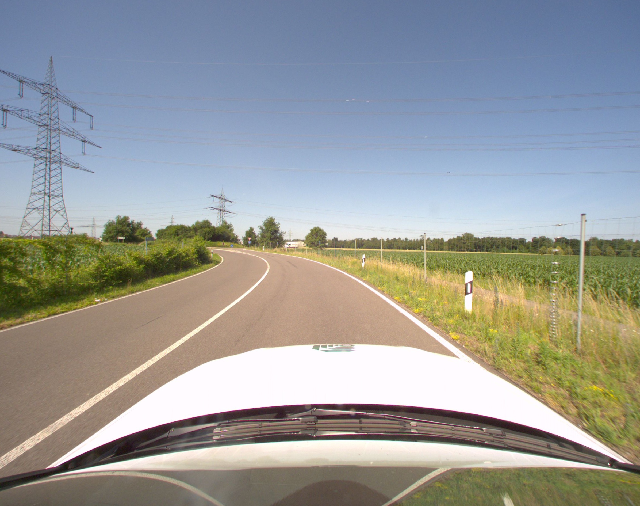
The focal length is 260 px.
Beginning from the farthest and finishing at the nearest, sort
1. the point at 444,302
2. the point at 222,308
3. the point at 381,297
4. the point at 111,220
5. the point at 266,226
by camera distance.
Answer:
1. the point at 111,220
2. the point at 266,226
3. the point at 381,297
4. the point at 222,308
5. the point at 444,302

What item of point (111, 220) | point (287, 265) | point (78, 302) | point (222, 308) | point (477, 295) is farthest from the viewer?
point (111, 220)

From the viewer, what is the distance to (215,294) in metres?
9.04

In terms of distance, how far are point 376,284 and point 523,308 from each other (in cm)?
536

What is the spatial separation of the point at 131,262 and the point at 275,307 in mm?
9962

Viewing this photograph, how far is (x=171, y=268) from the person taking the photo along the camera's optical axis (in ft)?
52.8

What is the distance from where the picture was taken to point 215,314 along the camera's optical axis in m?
6.20

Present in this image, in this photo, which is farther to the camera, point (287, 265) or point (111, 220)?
point (111, 220)

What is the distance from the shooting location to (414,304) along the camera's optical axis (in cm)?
615

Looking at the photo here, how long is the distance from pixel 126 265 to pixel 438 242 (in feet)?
42.8

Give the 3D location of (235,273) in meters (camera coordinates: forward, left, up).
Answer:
(15.99, 5.08, -1.23)

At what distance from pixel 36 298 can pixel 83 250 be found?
255 cm

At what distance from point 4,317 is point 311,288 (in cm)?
785

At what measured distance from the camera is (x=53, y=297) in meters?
8.47

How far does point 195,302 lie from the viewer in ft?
25.8

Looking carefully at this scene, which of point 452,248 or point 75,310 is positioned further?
point 75,310

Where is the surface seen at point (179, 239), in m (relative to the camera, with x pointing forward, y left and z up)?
(68.02, 35.94, 3.54)

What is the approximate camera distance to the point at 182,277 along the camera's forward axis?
1453cm

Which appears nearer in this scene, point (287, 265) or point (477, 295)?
point (477, 295)

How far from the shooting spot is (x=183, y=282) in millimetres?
12698

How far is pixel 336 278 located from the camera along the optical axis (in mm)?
12366

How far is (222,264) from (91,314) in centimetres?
1717

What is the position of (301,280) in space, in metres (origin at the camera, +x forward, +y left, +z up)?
(12.07, 0.82, -1.23)
